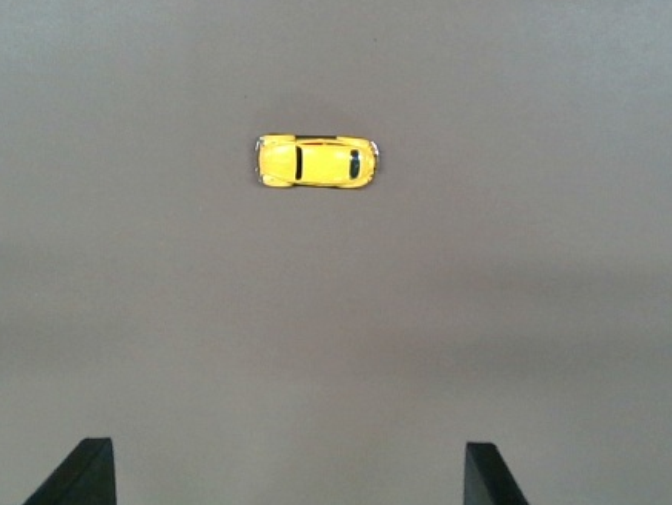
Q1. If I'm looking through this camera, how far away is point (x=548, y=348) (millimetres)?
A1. roughly 616 millimetres

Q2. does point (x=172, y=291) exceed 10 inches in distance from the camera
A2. yes

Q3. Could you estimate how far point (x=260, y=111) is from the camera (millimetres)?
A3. roughly 547 millimetres

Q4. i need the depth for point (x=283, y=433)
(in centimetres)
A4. roughly 62.9 centimetres

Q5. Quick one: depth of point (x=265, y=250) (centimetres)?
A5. roughly 58.0 centimetres

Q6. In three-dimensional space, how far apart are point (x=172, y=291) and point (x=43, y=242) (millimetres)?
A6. roughly 131 millimetres

